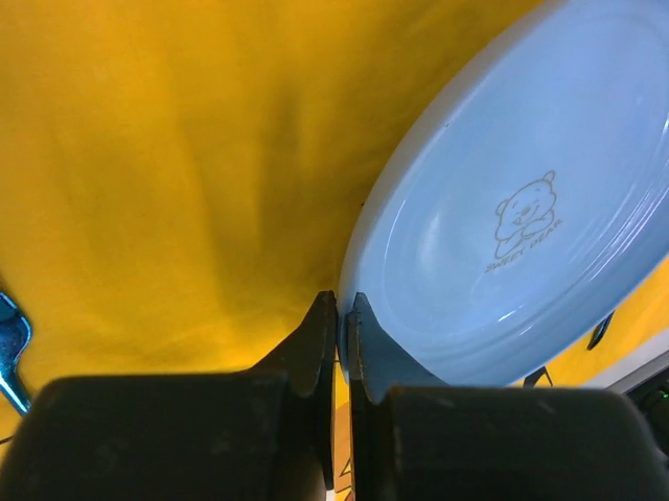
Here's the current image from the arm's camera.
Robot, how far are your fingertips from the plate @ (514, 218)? 8.5 cm.
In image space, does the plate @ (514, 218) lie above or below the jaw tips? Above.
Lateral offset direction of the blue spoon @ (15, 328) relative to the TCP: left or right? Left.
